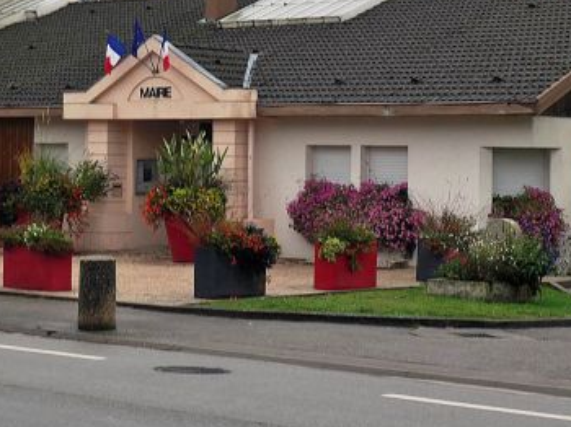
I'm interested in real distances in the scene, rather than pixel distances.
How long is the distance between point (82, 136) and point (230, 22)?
213 inches

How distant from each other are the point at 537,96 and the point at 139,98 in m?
8.71

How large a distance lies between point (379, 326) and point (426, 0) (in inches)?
627

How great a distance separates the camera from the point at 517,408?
11221 millimetres

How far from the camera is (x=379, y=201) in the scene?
83.2 ft

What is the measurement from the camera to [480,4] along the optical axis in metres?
29.8

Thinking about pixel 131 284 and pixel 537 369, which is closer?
pixel 537 369

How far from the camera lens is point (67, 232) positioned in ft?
92.0

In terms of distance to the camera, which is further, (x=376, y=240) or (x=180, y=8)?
(x=180, y=8)

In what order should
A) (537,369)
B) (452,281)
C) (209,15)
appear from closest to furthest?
1. (537,369)
2. (452,281)
3. (209,15)

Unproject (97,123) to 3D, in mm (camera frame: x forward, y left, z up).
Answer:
(28745, 3927, 1889)

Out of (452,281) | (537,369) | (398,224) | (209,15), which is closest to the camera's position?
(537,369)

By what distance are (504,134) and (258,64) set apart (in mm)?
6414

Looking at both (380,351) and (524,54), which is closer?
(380,351)

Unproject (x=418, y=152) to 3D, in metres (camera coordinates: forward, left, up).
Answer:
(25.23, -2.45, 1.12)

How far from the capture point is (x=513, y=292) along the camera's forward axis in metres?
19.2

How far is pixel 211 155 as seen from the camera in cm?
2645

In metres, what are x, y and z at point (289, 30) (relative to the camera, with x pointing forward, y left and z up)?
(30.85, -0.09, 4.13)

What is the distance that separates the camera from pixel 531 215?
23.7 m

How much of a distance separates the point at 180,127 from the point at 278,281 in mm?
7362

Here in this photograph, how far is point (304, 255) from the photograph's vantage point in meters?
26.9

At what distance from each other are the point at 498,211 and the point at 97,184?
8318 mm

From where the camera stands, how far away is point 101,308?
52.8 ft
